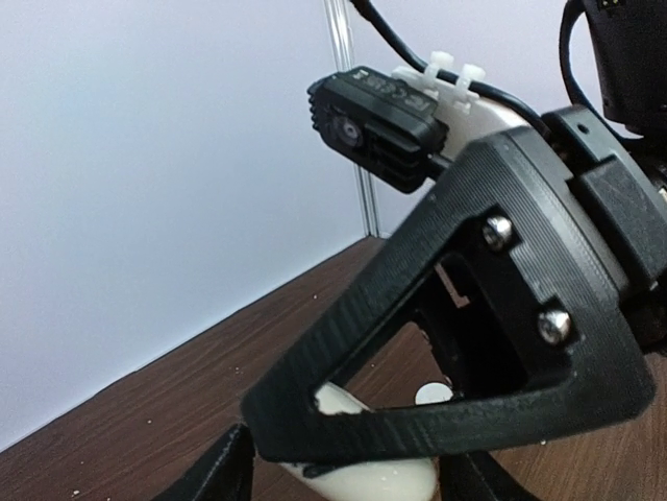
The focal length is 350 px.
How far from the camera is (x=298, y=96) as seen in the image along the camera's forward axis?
2.198 feet

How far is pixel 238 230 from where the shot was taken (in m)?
0.62

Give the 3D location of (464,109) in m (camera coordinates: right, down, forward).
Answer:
(0.041, -0.051, 0.107)

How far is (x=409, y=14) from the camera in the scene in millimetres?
585

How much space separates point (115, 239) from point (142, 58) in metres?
0.29

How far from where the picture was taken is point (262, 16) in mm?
572

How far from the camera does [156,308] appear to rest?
20.44 inches

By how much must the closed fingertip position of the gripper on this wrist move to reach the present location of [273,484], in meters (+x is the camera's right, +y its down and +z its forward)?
(-0.067, 0.158, 0.189)

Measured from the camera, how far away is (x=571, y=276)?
2.16 inches

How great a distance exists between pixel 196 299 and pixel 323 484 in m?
0.57

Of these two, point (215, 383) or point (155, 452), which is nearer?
point (155, 452)

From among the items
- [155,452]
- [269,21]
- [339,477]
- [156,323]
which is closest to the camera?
[339,477]

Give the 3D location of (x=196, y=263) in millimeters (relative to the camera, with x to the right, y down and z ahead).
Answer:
(-250, 4, 566)

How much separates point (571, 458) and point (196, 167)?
2.106ft

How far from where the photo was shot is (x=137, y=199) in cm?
47.7

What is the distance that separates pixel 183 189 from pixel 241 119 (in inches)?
6.64

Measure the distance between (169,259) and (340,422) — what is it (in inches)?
21.53

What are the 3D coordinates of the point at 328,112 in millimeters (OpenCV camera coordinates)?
(-5, -58, 129)

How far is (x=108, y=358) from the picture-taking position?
461 mm

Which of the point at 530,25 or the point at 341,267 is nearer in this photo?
the point at 530,25

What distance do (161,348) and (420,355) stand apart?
16.54 inches

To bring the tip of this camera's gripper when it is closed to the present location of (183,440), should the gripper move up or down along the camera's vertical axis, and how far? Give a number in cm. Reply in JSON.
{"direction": "down", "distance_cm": 15.5}

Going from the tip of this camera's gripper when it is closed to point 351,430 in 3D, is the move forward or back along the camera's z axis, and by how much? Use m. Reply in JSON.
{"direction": "back", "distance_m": 0.032}

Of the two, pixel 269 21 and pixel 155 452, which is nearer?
pixel 155 452

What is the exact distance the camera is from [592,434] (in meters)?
0.25

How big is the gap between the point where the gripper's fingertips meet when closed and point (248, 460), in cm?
2.9

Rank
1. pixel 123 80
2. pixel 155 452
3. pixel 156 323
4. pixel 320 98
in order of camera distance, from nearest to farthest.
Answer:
pixel 320 98 < pixel 155 452 < pixel 123 80 < pixel 156 323
